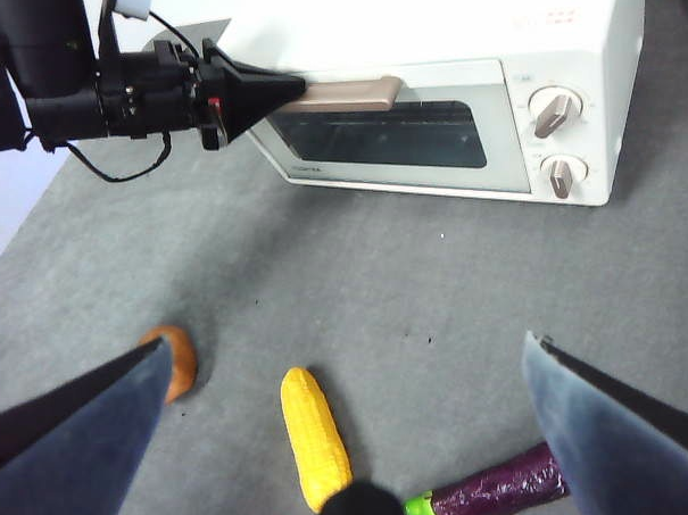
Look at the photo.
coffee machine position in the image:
Coffee machine not found
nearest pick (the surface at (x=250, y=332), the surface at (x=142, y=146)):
surface at (x=250, y=332)
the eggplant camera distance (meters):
0.381
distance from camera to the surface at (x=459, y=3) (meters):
0.387
